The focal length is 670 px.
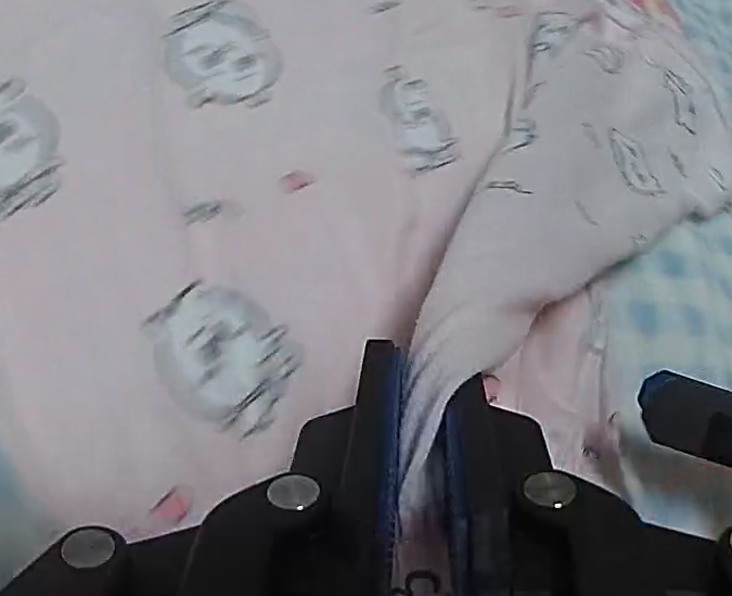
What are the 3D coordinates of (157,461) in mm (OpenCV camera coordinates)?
(-49, 40, 150)

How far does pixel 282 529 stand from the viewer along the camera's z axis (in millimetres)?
78

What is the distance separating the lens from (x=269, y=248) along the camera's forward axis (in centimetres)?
19.0

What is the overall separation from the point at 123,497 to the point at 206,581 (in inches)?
3.35

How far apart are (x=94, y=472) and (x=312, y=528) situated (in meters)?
0.08

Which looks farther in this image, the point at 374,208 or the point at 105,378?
the point at 374,208

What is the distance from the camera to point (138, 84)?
185 millimetres

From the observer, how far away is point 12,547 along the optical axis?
12.7 cm

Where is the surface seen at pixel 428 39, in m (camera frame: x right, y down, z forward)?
(0.026, -0.108, 0.267)

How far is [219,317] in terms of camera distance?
17.2cm

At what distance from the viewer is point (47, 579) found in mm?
69

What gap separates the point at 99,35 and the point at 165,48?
22 mm

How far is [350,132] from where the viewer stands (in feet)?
0.73

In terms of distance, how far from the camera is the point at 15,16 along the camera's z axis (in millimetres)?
168

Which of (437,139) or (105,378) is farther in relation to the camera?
(437,139)

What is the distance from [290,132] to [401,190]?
4.4 centimetres

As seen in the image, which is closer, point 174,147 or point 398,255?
point 174,147

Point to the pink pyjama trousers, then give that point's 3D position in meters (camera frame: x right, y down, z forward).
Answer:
(235, 119), at (-0.041, -0.054, 0.201)
